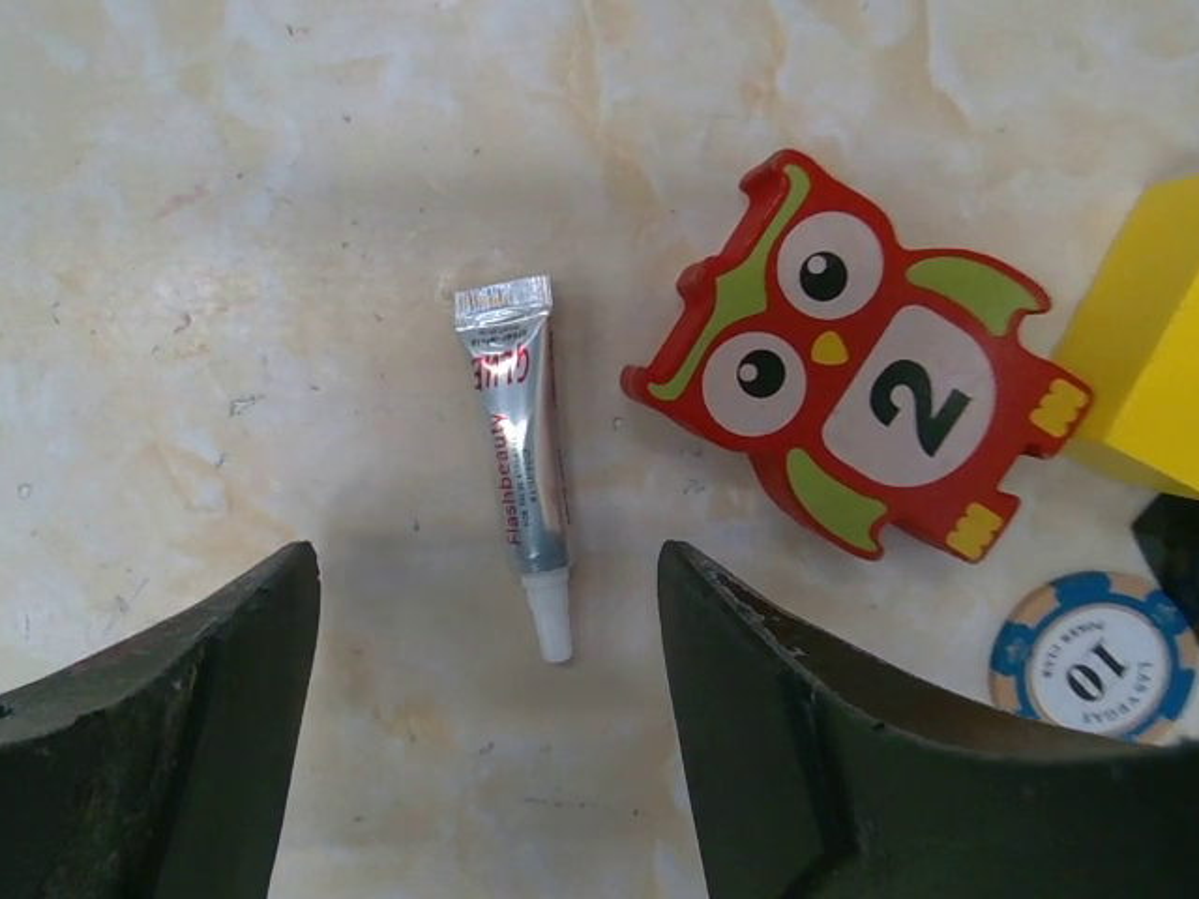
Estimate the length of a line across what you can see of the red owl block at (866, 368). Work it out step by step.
Actual size ≈ 6.4 cm
Edges: (703, 262), (1012, 463)
Size in the image = √((1012 - 703)² + (463 - 262)²) = 369 px
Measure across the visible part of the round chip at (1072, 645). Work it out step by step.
Actual size ≈ 4.0 cm
Edges: (1000, 630), (1195, 672)
Size in the image = √((1195 - 1000)² + (672 - 630)²) = 199 px
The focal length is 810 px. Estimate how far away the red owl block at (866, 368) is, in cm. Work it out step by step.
Depth = focal length × actual size / size in the image = 810 × 6.4 / 369 = 14.0 cm
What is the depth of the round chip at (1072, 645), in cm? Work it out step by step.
Depth = focal length × actual size / size in the image = 810 × 4.0 / 199 = 16.3 cm
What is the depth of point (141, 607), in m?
0.160
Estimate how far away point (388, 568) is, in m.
0.159
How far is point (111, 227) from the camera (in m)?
0.151
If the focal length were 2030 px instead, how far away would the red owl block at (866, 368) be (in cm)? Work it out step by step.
Depth = focal length × actual size / size in the image = 2030 × 6.4 / 369 = 35.2 cm
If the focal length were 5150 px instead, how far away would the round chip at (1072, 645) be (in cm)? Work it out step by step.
Depth = focal length × actual size / size in the image = 5150 × 4.0 / 199 = 103.5 cm
